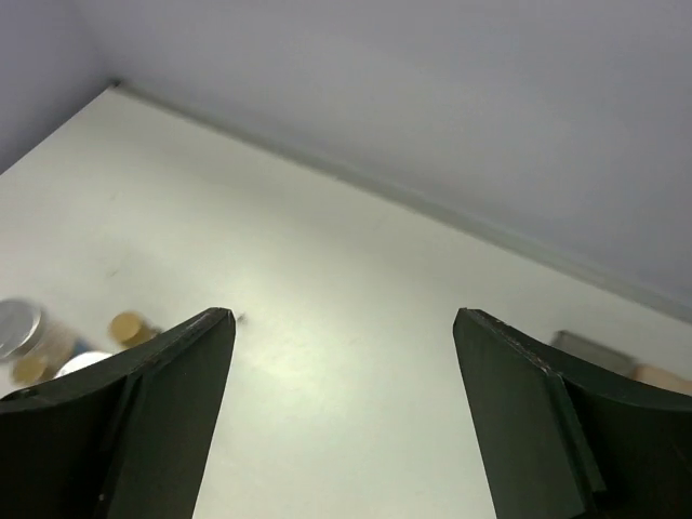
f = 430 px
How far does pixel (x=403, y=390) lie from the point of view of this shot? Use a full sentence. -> Pixel (x=403, y=390) lies at roughly 0.482 m from the camera.
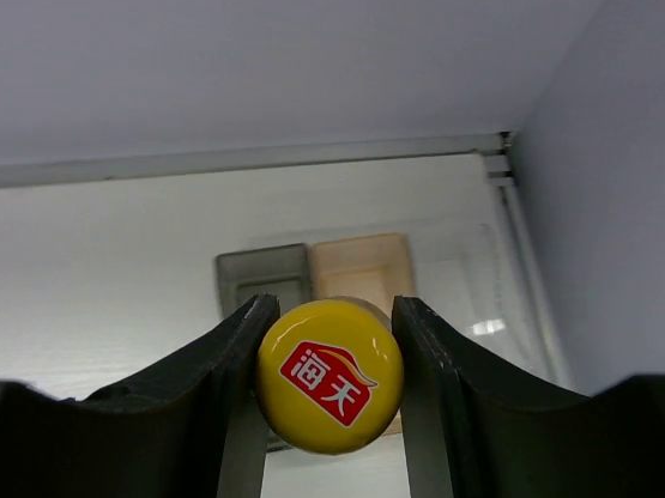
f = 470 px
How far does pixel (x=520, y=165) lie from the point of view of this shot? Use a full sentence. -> Pixel (x=520, y=165) lies at roughly 0.542 m from the camera.
